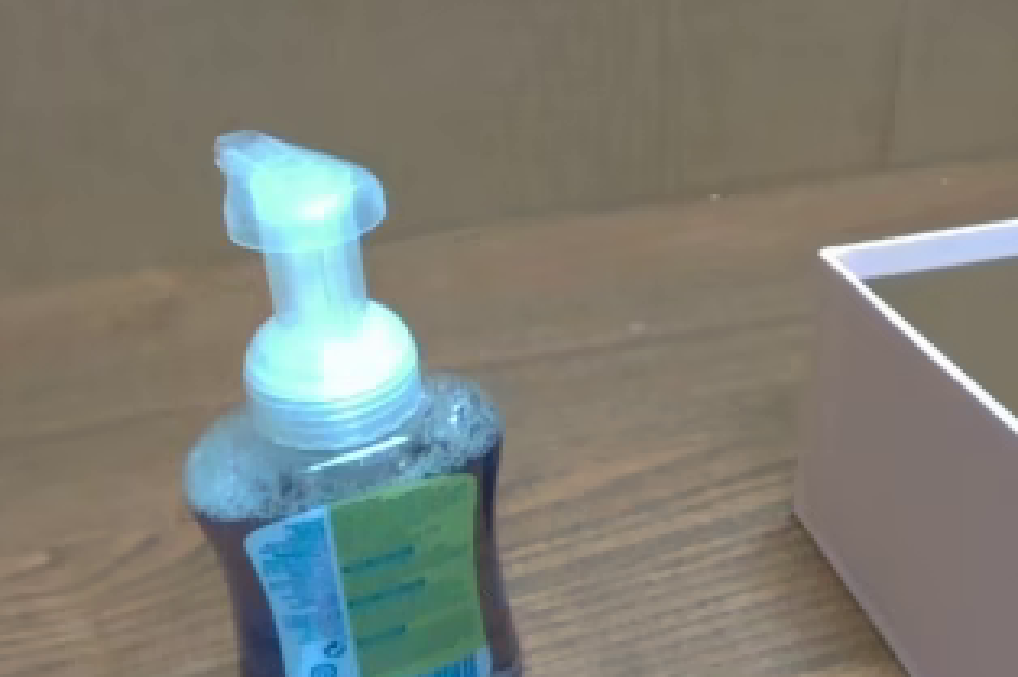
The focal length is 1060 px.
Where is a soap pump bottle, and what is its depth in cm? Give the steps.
Location: (338, 474)
Endpoints: (190, 459), (500, 434)
Span in pixels = √((500 − 190)² + (459 − 434)²) = 311 px
True span ≈ 7.8 cm
Depth = focal length × true span ÷ span in pixels = 1060 × 7.8 ÷ 311 = 26.6 cm
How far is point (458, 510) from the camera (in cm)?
26.7
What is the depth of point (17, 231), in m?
0.58
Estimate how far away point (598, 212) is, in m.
0.63
